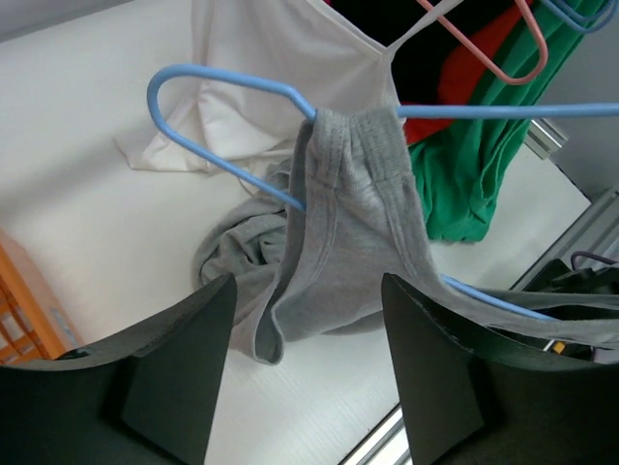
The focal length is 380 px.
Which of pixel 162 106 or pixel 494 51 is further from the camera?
pixel 162 106

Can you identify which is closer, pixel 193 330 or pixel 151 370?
pixel 151 370

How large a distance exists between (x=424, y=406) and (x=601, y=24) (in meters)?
0.31

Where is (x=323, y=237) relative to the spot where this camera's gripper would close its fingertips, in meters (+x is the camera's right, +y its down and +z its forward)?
(0.007, -0.017, 0.021)

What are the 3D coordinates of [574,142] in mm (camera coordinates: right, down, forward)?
(460, -167, 657)

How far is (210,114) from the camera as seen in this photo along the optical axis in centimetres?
46.2

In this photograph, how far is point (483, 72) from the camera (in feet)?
1.25

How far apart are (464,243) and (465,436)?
529mm

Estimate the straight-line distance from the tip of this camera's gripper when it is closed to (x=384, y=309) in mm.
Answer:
34

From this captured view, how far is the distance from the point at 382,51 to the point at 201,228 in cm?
29.9

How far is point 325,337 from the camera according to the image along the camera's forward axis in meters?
0.47

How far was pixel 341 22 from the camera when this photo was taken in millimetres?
329

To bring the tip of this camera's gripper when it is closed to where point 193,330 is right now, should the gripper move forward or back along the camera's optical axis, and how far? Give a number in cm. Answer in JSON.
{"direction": "back", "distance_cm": 4.8}

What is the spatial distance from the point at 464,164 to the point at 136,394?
0.48 metres

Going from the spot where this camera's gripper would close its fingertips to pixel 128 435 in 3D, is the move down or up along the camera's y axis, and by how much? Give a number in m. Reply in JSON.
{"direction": "down", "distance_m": 0.018}

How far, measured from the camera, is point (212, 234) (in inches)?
18.71

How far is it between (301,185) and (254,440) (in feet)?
1.19

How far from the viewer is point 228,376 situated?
433 millimetres

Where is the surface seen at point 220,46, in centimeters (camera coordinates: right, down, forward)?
(-10.1, -21.2, 41.5)

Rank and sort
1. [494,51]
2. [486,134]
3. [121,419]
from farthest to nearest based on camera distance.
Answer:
1. [486,134]
2. [494,51]
3. [121,419]

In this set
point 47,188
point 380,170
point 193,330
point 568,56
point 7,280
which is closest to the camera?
point 193,330

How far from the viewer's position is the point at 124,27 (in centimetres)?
57.0

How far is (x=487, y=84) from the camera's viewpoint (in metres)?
0.38

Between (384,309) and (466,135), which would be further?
(466,135)

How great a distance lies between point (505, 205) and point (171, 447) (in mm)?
627

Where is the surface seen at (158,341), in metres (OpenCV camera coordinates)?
(-0.034, 0.023, 0.083)

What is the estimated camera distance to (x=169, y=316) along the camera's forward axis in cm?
10.0
